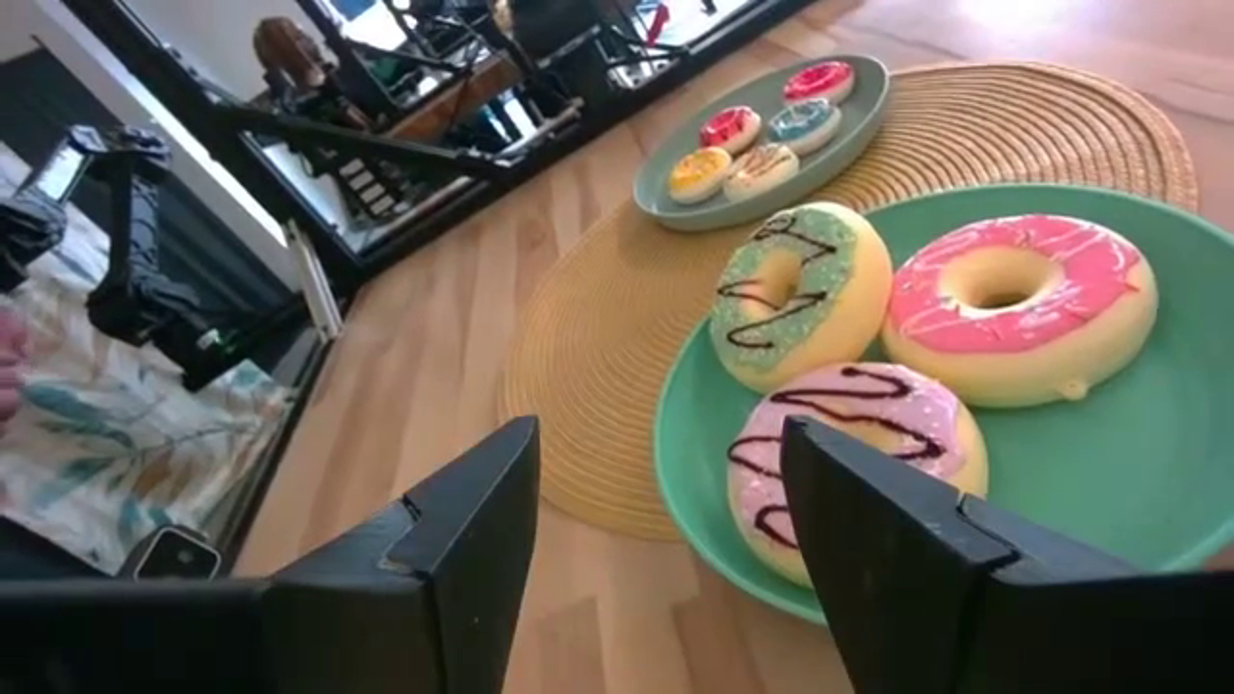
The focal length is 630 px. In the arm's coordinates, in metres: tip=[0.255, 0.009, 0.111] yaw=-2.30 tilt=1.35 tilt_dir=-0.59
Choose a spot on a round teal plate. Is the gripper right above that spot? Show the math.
Round teal plate: pixel (1138, 463)
Where the gripper would land: below the image
Gap right in the image: about 0.089 m
Gap up in the image: about 0.046 m
Image right, in the arm's axes = (cos(yaw), sin(yaw)) = (cos(-2.30), sin(-2.30)) = (-0.666, -0.746)
Image up, in the arm's axes = (-sin(yaw), cos(yaw)) = (0.746, -0.666)
Move = gap right * image right + gap up * image up = 0.089 * (-0.666, -0.746) + 0.046 * (0.746, -0.666) = (-0.025, -0.097) m
Goal = tip + move = (0.255, 0.009) + (-0.025, -0.097) = (0.230, -0.088) m
Length of the move = sqrt((-0.025)^2 + (-0.097)^2) = 0.100 m
Lined up (within 0.02 m)? 0.100 >= 0.02, so no
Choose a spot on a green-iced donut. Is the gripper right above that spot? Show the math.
Green-iced donut: pixel (799, 290)
Where the gripper would land: below the image
Gap right in the image: about 0.027 m
Gap up in the image: about 0.135 m
Image right, in the arm's axes = (cos(yaw), sin(yaw)) = (cos(-2.30), sin(-2.30)) = (-0.666, -0.746)
Image up, in the arm's axes = (-sin(yaw), cos(yaw)) = (0.746, -0.666)
Move = gap right * image right + gap up * image up = 0.027 * (-0.666, -0.746) + 0.135 * (0.746, -0.666) = (0.083, -0.110) m
Goal = tip + move = (0.255, 0.009) + (0.083, -0.110) = (0.338, -0.101) m
Length of the move = sqrt(0.083^2 + (-0.110)^2) = 0.138 m
Lined up (within 0.02 m)? 0.138 >= 0.02, so no
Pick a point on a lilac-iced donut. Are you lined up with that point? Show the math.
Lilac-iced donut: pixel (907, 409)
Where the gripper would land: below the image
Gap right in the image: about 0.041 m
Gap up in the image: about 0.069 m
Image right, in the arm's axes = (cos(yaw), sin(yaw)) = (cos(-2.30), sin(-2.30)) = (-0.666, -0.746)
Image up, in the arm's axes = (-sin(yaw), cos(yaw)) = (0.746, -0.666)
Move = gap right * image right + gap up * image up = 0.041 * (-0.666, -0.746) + 0.069 * (0.746, -0.666) = (0.024, -0.077) m
Goal = tip + move = (0.255, 0.009) + (0.024, -0.077) = (0.279, -0.068) m
Length of the move = sqrt(0.024^2 + (-0.077)^2) = 0.081 m
Lined up (within 0.02 m)? 0.081 >= 0.02, so no
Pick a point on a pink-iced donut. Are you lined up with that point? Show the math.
Pink-iced donut: pixel (1013, 299)
Where the gripper would land: below the image
Gap right in the image: about 0.090 m
Gap up in the image: about 0.110 m
Image right, in the arm's axes = (cos(yaw), sin(yaw)) = (cos(-2.30), sin(-2.30)) = (-0.666, -0.746)
Image up, in the arm's axes = (-sin(yaw), cos(yaw)) = (0.746, -0.666)
Move = gap right * image right + gap up * image up = 0.090 * (-0.666, -0.746) + 0.110 * (0.746, -0.666) = (0.022, -0.140) m
Goal = tip + move = (0.255, 0.009) + (0.022, -0.140) = (0.277, -0.131) m
Length of the move = sqrt(0.022^2 + (-0.140)^2) = 0.142 m
Lined up (within 0.02 m)? 0.142 >= 0.02, so no
